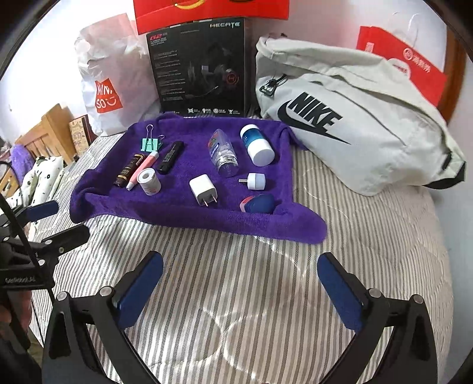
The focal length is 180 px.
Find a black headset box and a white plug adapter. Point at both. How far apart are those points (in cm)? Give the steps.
Black headset box: at (199, 60), depth: about 27.8 cm
White plug adapter: at (204, 191), depth: about 22.2 cm
Difference across the image: about 27.2 cm
Depth difference = 27.8 - 22.2 = 5.6 cm
Total distance = sqrt(difference across the image^2 + depth difference^2) = sqrt(27.2^2 + 5.6^2) = 27.8 cm
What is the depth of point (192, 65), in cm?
28.6
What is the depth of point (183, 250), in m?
0.208
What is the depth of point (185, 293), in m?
0.177
